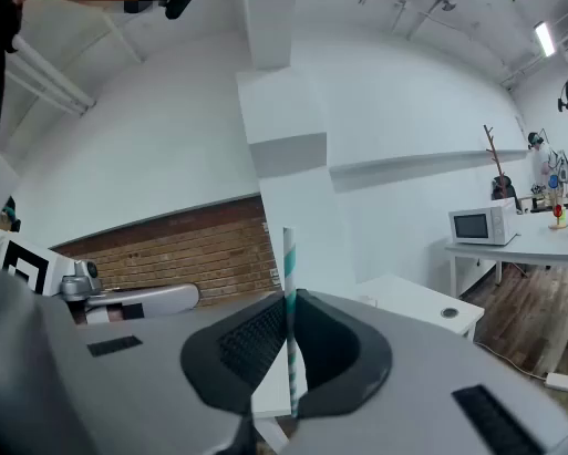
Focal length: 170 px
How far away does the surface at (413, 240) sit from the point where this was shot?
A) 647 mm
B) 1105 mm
B)
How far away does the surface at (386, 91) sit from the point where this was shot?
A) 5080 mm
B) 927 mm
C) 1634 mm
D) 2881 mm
B)
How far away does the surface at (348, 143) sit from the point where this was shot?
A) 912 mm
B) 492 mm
A)
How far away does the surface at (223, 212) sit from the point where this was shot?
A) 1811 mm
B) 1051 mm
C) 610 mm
B)
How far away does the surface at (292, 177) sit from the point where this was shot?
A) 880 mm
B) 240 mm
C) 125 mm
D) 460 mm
A)
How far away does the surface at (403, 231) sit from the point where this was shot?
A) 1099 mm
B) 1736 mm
A)
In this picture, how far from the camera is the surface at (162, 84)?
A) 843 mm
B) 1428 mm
A)
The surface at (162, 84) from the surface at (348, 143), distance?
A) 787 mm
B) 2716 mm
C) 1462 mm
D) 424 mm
C)
